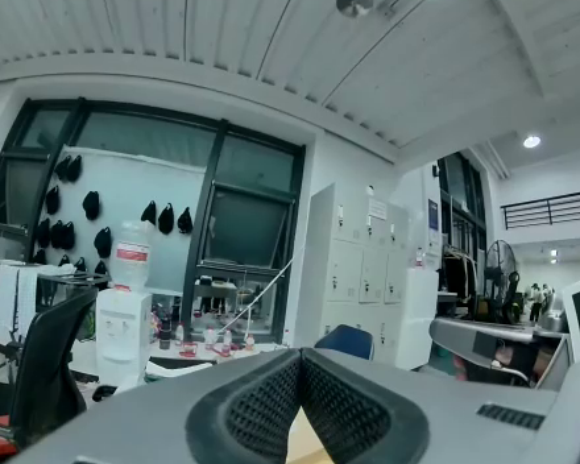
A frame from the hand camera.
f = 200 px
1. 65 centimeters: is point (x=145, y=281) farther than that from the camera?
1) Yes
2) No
1
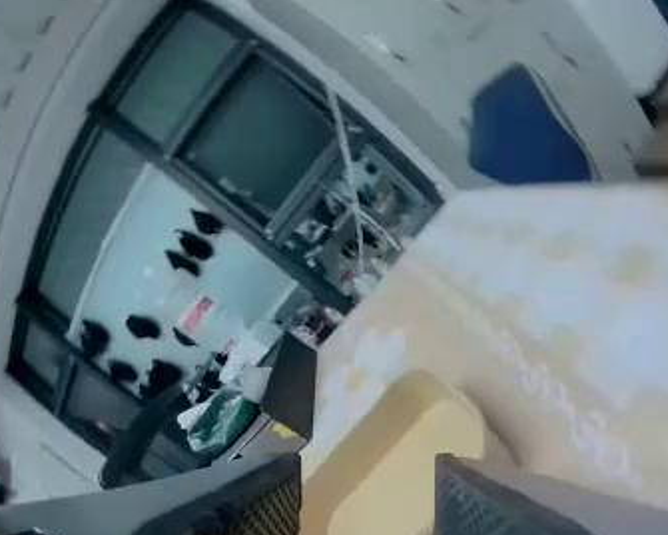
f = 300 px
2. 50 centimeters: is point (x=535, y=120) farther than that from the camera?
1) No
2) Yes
2
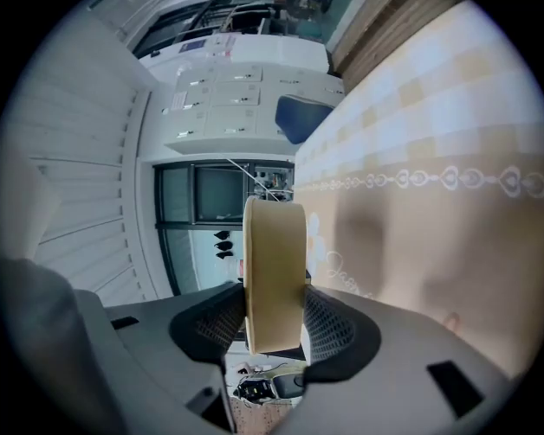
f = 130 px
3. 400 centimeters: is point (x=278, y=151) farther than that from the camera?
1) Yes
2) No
2
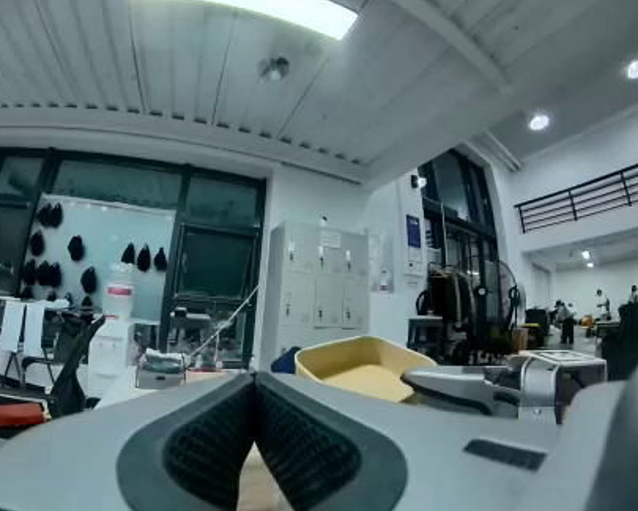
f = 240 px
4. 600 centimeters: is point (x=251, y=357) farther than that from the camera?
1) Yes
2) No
2
